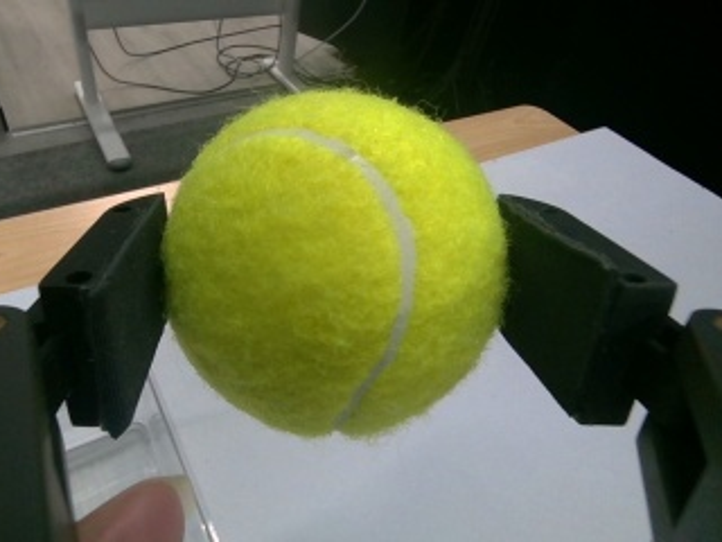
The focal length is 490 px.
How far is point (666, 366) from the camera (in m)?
0.074
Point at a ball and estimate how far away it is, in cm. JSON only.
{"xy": [332, 265], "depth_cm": 8.1}
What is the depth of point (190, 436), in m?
0.260
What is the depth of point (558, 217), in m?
0.096
